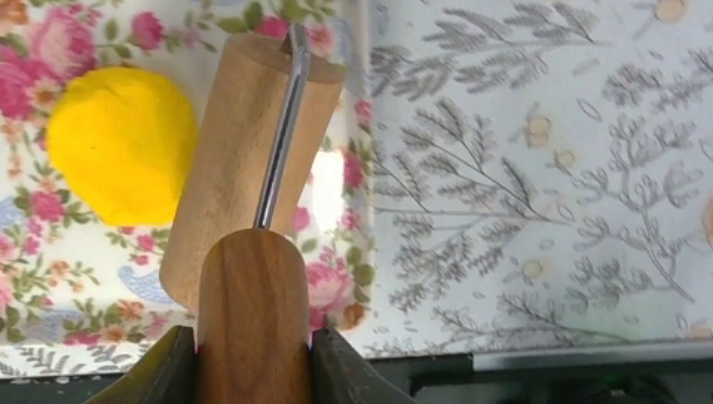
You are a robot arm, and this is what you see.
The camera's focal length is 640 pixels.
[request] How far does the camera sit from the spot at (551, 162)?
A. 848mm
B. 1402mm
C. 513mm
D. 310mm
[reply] D
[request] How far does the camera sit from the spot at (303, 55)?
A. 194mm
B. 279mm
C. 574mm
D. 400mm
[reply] A
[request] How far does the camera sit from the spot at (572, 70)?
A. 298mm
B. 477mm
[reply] A
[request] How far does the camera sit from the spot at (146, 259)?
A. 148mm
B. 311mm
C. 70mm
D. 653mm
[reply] B
